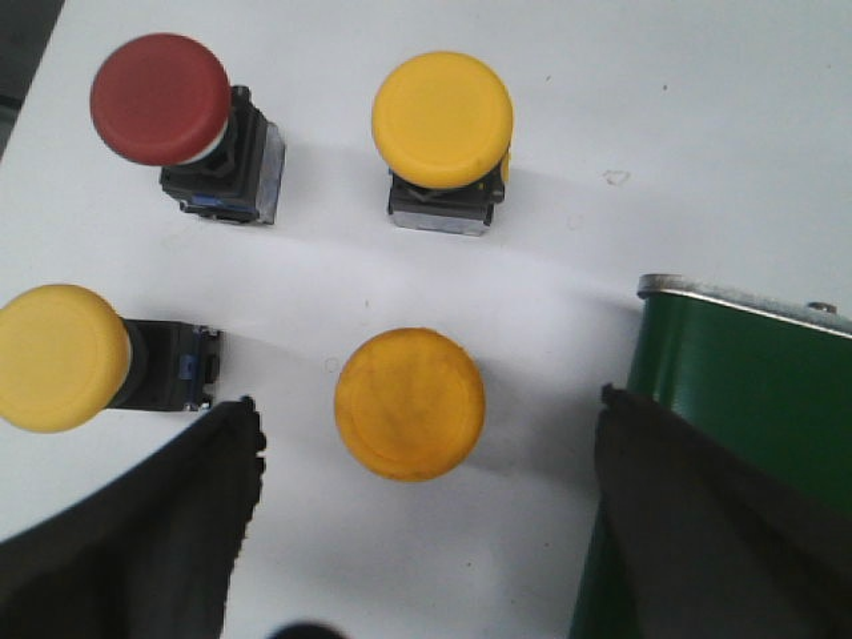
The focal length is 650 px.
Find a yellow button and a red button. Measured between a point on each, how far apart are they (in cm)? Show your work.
Yellow button: at (442, 109), depth: about 17.5 cm
Red button: at (161, 92), depth: about 17.9 cm
Offset in the image plane: about 7.6 cm
Depth offset = 17.9 - 17.5 = 0.4 cm
Straight-line distance = sqrt(offset in the image plane^2 + depth offset^2) = sqrt(7.6^2 + 0.4^2) = 7.6 cm
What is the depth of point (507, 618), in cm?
22.4
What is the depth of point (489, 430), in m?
0.235
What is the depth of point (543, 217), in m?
0.246
